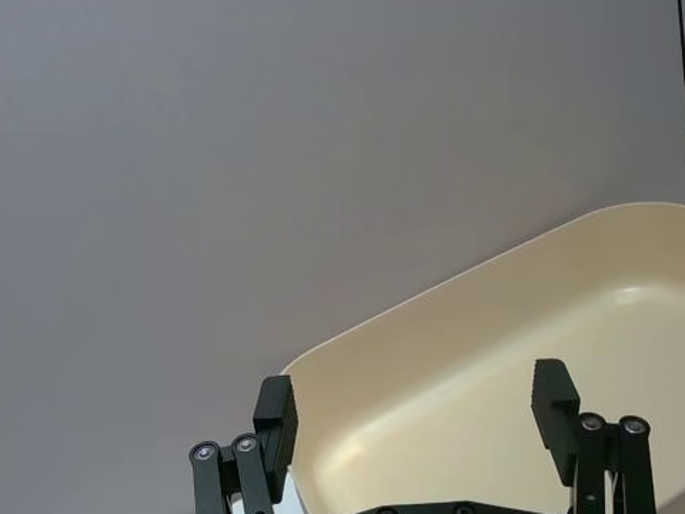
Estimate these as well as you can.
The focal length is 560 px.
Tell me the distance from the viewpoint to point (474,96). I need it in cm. approximately 41.8 centimetres
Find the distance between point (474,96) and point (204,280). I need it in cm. approximately 23.6 centimetres
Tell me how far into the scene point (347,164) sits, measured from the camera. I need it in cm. approximately 39.0 centimetres
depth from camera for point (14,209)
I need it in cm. approximately 31.7 centimetres
